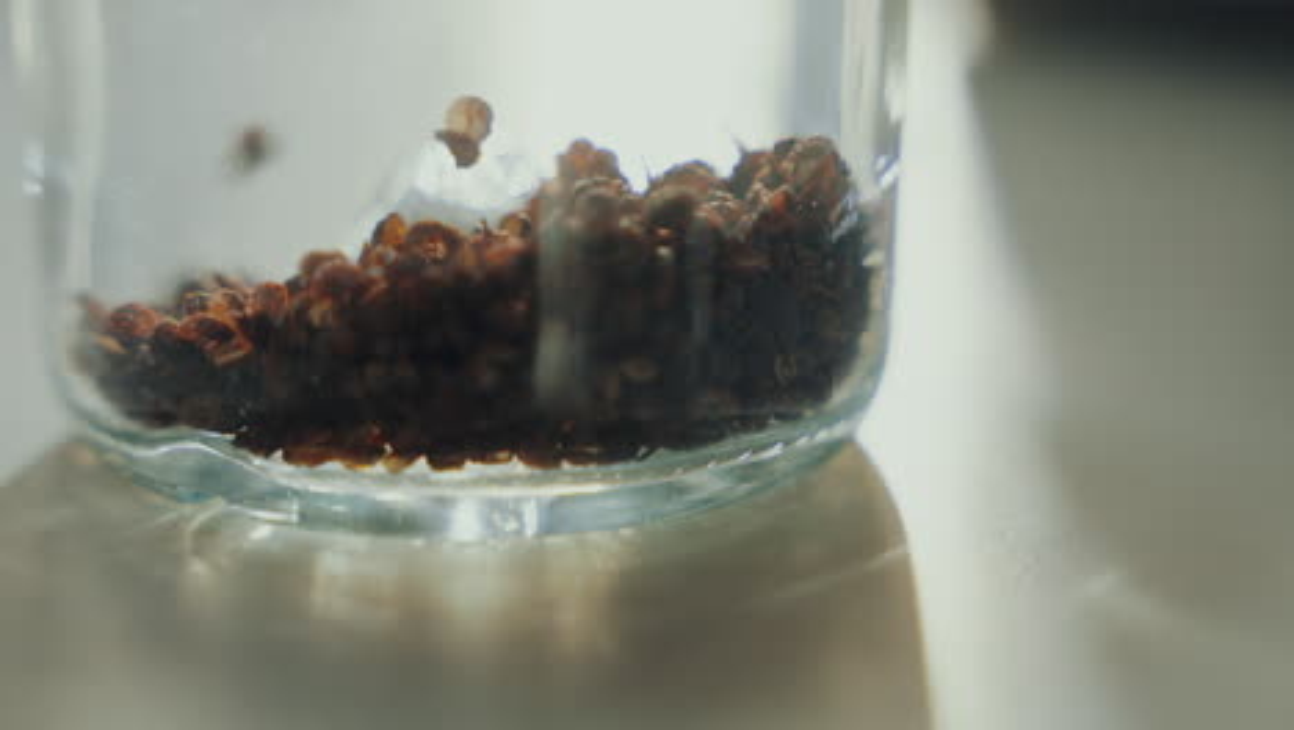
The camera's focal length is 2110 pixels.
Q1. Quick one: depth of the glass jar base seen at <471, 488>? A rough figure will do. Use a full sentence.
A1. In camera coordinates, the glass jar base seen at <471, 488> has a depth of 0.16 m.

